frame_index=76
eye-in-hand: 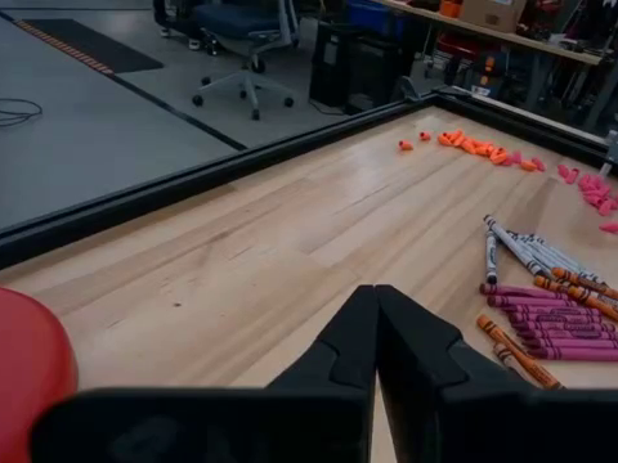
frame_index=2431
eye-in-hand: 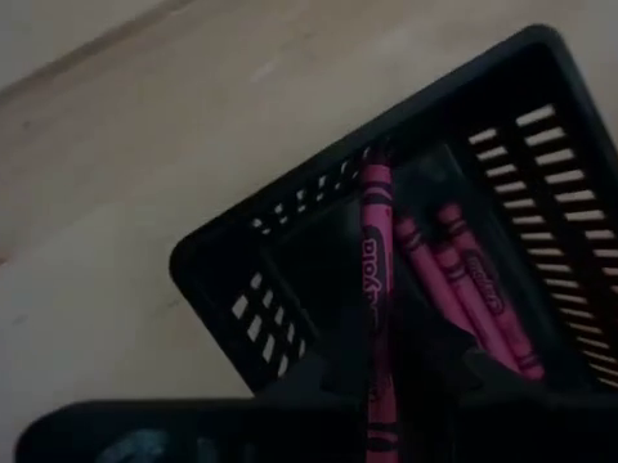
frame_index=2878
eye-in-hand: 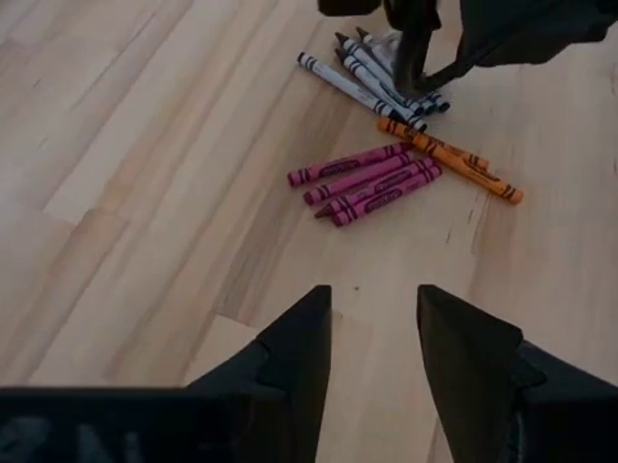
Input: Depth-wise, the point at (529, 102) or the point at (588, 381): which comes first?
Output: The point at (588, 381)
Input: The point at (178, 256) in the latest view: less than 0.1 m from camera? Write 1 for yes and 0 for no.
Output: 0
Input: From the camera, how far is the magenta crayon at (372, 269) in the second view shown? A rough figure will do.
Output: Approx. 0.1 m
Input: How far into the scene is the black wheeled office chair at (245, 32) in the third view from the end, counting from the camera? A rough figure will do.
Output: Approx. 2.4 m
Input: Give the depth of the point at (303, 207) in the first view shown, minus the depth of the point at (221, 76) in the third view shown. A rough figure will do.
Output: 0.1 m
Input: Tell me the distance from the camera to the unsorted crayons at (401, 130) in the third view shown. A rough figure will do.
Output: Approx. 0.3 m
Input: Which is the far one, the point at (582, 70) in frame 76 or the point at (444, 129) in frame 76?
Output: The point at (582, 70) in frame 76
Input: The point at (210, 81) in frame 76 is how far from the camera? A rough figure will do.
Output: Approx. 2.8 m
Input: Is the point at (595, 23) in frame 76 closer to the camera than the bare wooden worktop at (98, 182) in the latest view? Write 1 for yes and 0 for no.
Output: 0
